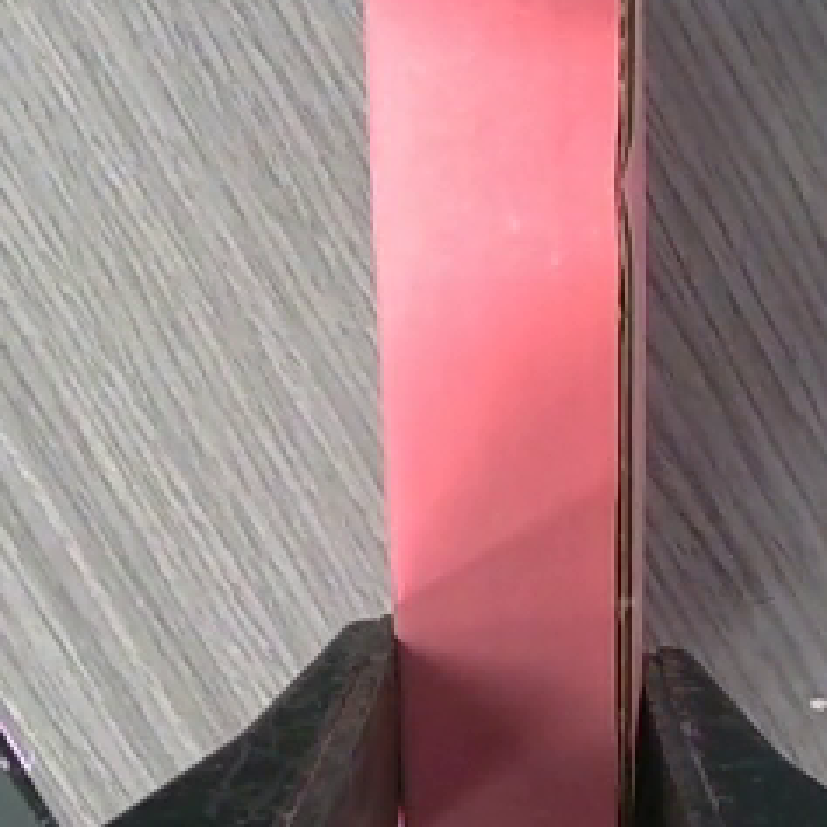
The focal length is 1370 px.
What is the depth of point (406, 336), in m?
0.127
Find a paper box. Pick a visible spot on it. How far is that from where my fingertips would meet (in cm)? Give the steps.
Where the fingertips would meet: pixel (516, 663), depth ≈ 14.9 cm
Paper box: pixel (504, 61), depth ≈ 11.9 cm
Ahead = object depth - fingertip depth = 11.9 - 14.9 = -3.0 cm
Right of the fingertips ≈ -0.1 cm
Down from the fingertips ≈ -5.6 cm
Distance = √(ahead² + right² + down²) = √((-3.0)² + (-0.1)² + (-5.6)²) = 6.4 cm
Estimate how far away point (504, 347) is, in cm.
12.6
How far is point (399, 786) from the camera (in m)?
0.136
